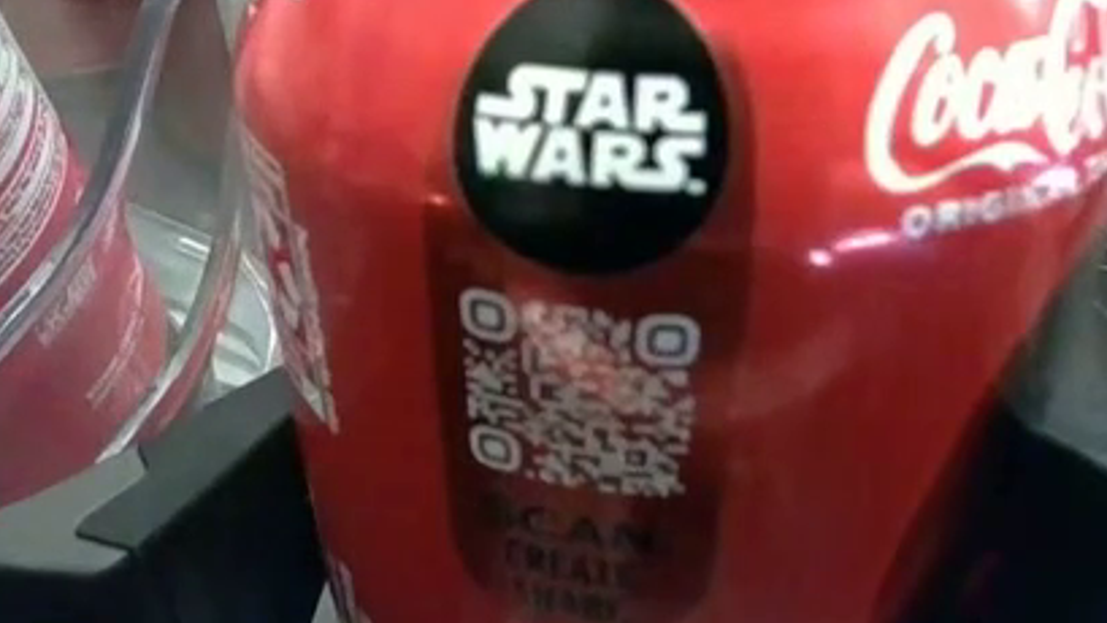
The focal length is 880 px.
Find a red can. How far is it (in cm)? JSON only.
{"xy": [691, 66], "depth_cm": 5.4}
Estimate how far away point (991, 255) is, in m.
0.06
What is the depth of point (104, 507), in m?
0.06
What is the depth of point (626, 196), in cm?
5.6
